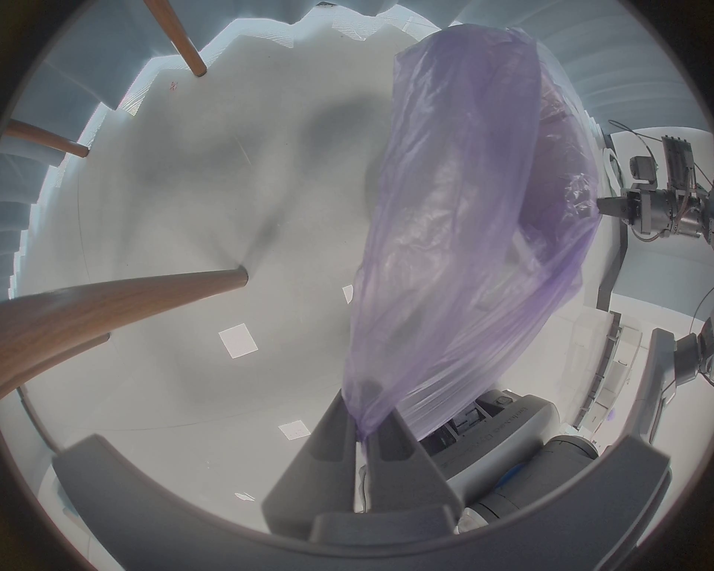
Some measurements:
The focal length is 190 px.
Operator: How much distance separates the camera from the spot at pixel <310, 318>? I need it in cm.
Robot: 31.2
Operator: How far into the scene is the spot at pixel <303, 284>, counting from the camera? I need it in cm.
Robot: 30.1
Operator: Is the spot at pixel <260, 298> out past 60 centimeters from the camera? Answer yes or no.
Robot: no
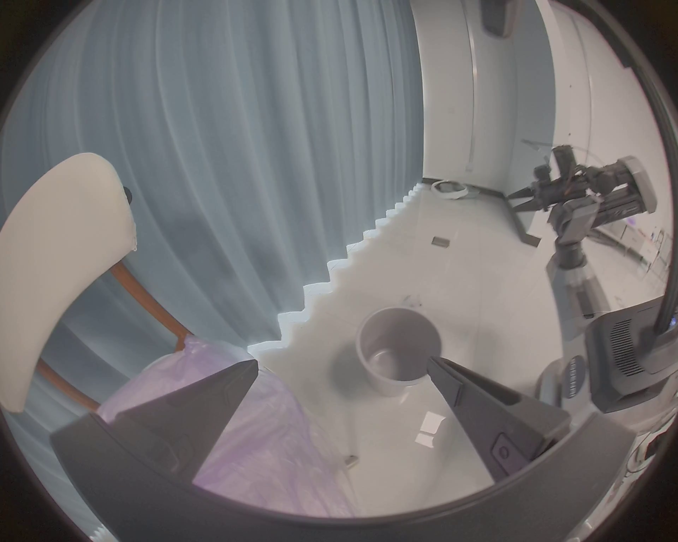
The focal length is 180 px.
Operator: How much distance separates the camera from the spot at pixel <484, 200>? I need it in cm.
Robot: 164.1
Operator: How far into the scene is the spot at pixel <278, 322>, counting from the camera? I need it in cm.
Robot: 74.9
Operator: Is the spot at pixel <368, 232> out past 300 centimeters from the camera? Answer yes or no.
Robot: no
